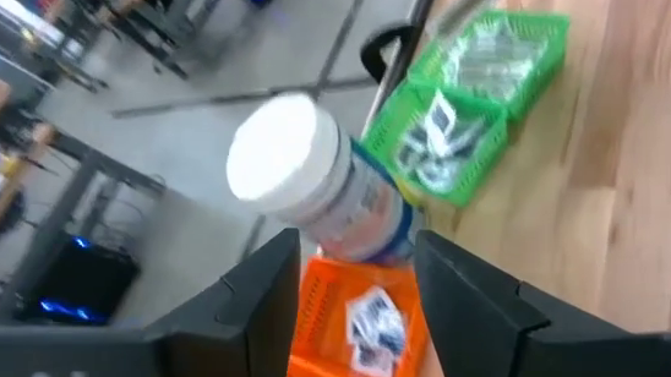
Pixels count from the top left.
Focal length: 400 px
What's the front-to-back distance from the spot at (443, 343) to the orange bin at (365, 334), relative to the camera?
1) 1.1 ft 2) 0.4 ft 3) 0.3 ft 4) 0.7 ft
1) 1.1 ft
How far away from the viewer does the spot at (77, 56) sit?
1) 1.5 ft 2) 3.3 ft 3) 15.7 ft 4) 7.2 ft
3) 15.7 ft
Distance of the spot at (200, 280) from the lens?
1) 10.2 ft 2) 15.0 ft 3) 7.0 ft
3) 7.0 ft
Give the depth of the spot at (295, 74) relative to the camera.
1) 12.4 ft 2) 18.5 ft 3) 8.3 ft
3) 8.3 ft
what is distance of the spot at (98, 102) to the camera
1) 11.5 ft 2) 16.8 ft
2) 16.8 ft
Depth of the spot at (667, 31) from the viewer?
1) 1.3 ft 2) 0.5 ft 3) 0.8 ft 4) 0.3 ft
1) 1.3 ft
